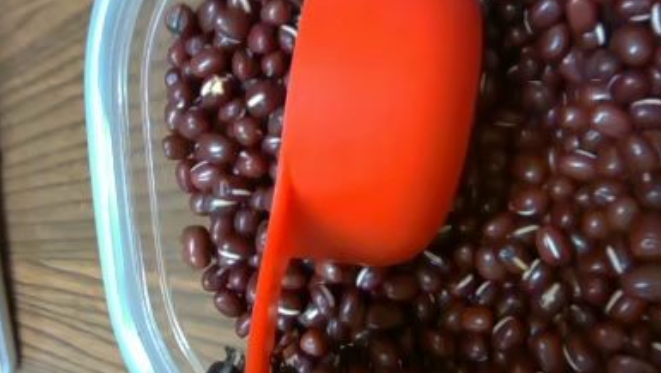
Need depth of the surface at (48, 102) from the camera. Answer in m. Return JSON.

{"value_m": 0.243}

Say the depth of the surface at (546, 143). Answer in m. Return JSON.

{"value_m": 0.116}

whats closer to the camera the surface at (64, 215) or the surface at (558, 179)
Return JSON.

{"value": "surface at (558, 179)"}

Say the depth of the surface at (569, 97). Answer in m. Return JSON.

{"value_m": 0.113}

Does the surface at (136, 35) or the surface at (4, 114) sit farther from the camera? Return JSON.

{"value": "surface at (4, 114)"}

